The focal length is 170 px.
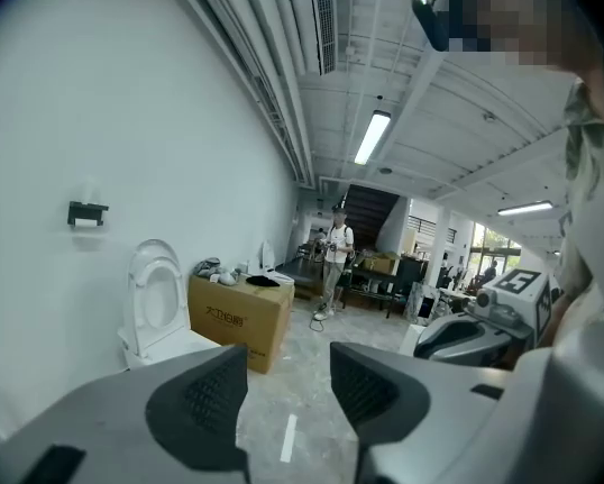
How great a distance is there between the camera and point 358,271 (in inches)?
143.61

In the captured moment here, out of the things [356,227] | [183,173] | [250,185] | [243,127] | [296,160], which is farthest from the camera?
[356,227]

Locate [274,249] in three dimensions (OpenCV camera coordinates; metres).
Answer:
(-0.616, 0.173, 3.777)

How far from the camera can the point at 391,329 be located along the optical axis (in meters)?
2.695

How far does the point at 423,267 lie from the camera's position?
4.012 m

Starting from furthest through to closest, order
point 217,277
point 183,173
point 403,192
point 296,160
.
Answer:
point 403,192
point 296,160
point 217,277
point 183,173

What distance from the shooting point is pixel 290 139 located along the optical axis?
100.93 inches

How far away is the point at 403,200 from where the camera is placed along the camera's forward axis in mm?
4257

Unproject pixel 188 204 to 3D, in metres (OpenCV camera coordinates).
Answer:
(-0.900, -0.313, 1.192)

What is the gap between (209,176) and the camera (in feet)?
4.513

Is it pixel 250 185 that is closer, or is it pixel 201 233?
pixel 201 233

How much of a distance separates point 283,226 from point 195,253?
2898 mm

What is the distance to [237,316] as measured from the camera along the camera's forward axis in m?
1.223

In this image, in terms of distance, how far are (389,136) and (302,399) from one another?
321.2cm

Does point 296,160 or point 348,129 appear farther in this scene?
point 296,160

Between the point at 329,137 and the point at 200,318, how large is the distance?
336.5 cm

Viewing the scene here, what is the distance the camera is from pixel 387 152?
2752mm

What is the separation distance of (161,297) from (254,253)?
193.8cm

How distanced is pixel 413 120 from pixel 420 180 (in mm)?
2031

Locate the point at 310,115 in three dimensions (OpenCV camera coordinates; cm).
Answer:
(14.9, -198.6, 236.6)

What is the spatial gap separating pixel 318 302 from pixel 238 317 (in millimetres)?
2392

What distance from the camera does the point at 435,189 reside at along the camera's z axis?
3615 millimetres

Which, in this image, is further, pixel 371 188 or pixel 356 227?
pixel 356 227
